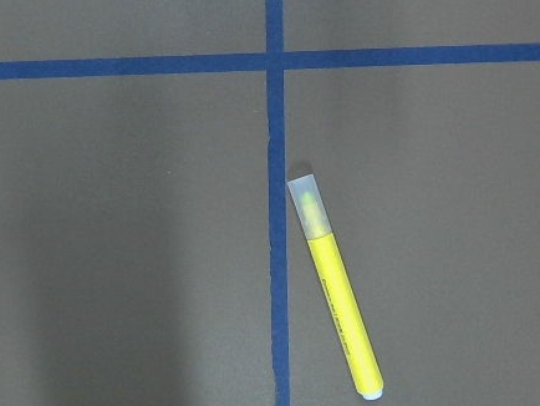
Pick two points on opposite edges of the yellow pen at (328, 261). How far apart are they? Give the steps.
Real size ≈ 13.7 cm
Edges: (300, 177), (374, 399)
Size in the image = √((374 − 300)² + (399 − 177)²) = 234 px
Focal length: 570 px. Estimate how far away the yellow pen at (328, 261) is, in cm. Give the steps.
Depth = focal length × real size ÷ size in the image = 570 × 13.7 ÷ 234 = 33.4 cm
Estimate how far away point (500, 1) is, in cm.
32.7
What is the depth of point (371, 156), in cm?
33.6
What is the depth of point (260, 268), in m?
0.343
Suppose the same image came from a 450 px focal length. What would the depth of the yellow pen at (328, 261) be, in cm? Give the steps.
Depth = focal length × real size ÷ size in the image = 450 × 13.7 ÷ 234 = 26.3 cm
